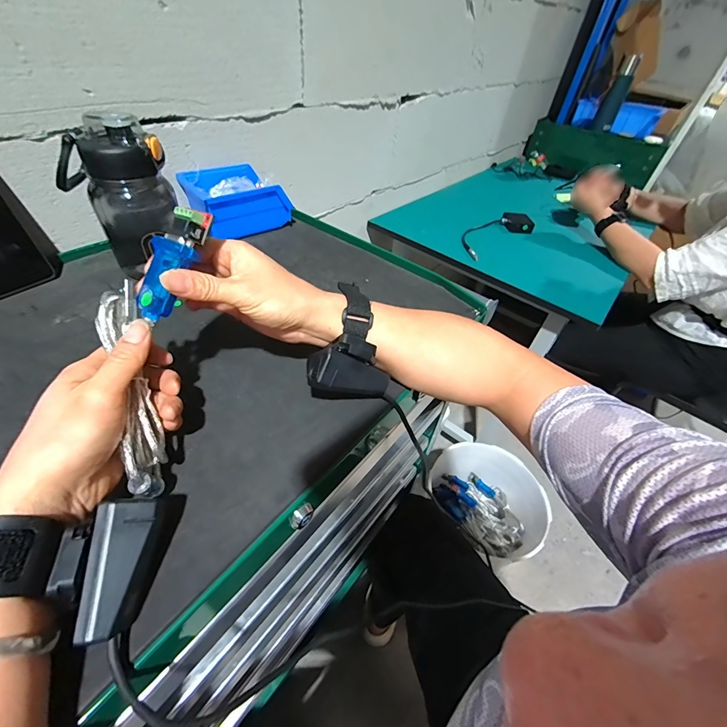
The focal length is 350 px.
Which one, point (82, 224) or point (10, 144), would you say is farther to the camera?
point (82, 224)

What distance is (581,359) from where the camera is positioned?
114.6cm

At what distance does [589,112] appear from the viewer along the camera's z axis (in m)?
1.484

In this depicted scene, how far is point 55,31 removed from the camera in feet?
1.204

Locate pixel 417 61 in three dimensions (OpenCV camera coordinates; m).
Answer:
(0.126, -0.697, 0.806)

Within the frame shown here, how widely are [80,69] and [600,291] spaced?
37.08 inches

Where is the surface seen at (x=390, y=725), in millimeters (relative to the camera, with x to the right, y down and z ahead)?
(67, 905, 874)

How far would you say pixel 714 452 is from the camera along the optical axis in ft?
0.721

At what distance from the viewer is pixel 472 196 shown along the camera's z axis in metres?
1.192

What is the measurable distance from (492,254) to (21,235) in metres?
0.943

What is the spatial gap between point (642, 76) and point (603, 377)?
1.818 metres

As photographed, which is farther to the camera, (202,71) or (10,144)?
(202,71)

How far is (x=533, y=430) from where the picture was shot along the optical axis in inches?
12.54

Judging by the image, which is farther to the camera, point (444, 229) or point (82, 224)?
point (444, 229)

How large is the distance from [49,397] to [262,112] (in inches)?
22.56

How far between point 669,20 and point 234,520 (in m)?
2.873

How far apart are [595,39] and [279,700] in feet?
7.870

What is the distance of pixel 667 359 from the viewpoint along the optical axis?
3.320 ft

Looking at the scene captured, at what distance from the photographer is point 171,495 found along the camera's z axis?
0.856ft

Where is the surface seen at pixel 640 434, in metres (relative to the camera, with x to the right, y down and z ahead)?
(0.200, 0.051, 0.253)

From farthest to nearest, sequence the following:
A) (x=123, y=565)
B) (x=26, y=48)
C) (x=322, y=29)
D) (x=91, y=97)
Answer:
(x=322, y=29) > (x=91, y=97) > (x=26, y=48) > (x=123, y=565)

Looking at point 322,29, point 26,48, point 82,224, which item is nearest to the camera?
point 26,48

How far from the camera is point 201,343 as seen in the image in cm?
38.2
